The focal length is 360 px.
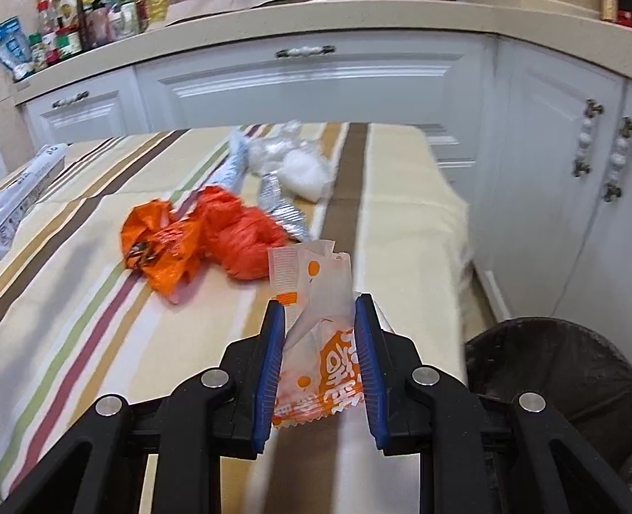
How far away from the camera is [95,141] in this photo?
55.9 cm

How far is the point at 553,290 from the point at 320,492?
592mm

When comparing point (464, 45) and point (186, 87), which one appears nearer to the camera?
point (464, 45)

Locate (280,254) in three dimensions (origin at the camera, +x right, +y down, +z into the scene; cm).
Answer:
(-1.3, -0.1, 13.4)

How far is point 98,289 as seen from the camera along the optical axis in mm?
236

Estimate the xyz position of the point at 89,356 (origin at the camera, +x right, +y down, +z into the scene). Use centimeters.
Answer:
(-14.4, 6.7, 18.8)

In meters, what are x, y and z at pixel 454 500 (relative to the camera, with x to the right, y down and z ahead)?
(0.023, 0.043, 0.047)

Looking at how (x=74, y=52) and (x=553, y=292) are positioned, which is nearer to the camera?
(x=553, y=292)

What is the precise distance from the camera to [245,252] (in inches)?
8.43

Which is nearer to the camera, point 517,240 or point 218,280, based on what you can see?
point 218,280

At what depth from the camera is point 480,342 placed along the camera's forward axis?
0.374 meters

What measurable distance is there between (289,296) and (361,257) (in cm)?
11.9

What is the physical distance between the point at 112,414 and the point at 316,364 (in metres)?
0.077

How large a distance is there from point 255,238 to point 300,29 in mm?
565

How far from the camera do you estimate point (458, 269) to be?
0.234m

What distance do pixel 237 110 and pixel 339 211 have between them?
53.5 cm

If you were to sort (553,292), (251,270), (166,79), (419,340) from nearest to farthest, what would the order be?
(419,340)
(251,270)
(553,292)
(166,79)

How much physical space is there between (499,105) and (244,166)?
0.617 metres

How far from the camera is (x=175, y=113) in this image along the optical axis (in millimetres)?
710

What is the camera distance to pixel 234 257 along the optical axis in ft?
0.705

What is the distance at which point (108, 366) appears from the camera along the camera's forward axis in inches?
7.17

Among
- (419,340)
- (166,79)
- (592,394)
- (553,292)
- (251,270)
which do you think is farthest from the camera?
(166,79)

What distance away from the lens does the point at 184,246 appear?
217 mm
